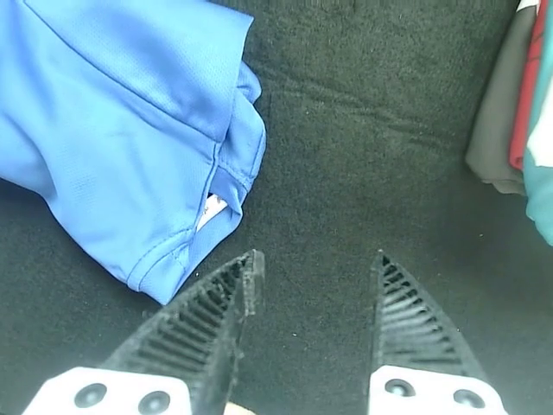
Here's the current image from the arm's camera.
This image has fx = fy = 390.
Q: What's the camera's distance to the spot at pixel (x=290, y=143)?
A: Roughly 24.5 centimeters
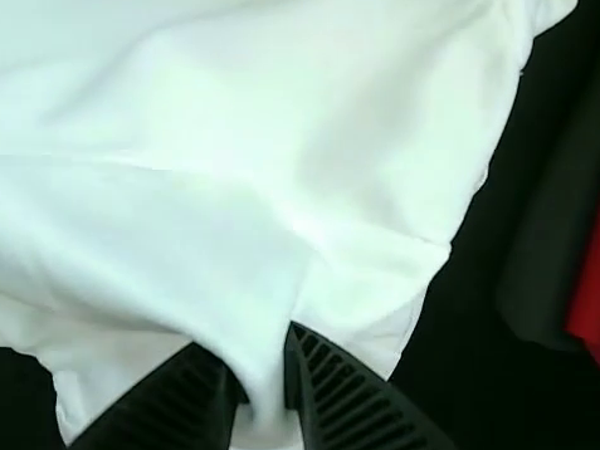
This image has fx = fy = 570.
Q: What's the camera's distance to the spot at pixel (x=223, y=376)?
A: Roughly 11.1 centimeters
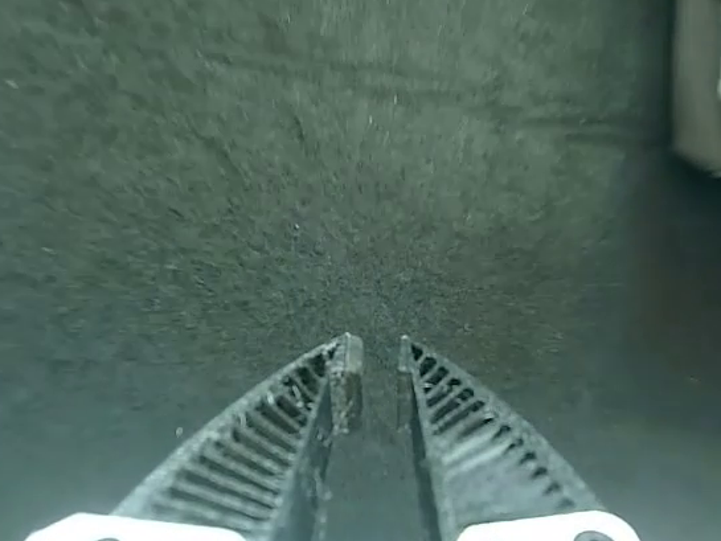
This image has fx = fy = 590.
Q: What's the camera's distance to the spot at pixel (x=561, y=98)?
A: Roughly 20.9 centimeters
